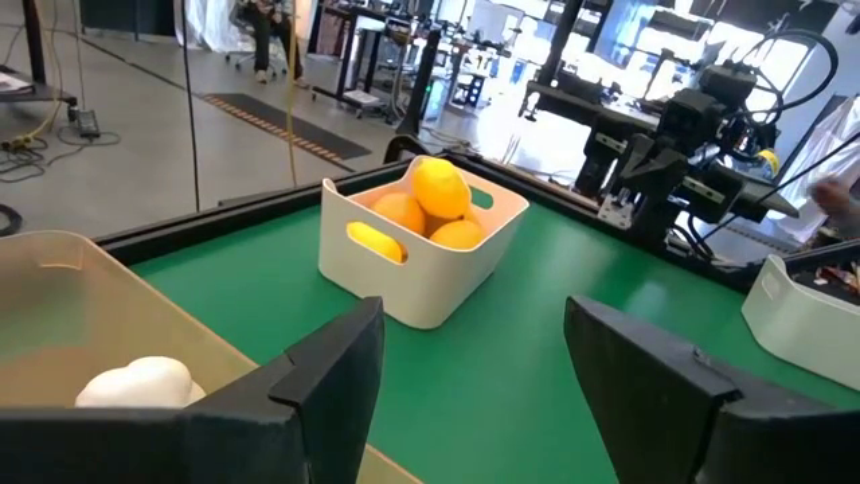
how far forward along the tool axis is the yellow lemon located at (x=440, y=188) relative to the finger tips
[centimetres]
about 31.1 centimetres
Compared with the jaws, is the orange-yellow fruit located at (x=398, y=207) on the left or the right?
left
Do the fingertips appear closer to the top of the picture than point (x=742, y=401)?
yes
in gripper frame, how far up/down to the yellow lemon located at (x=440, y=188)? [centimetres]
3.5 centimetres down
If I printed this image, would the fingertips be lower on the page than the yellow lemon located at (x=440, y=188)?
yes
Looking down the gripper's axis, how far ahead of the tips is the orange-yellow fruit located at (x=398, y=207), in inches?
about 11.9 inches
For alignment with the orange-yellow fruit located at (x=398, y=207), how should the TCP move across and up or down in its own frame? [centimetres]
4.4 centimetres left, 5.1 centimetres down
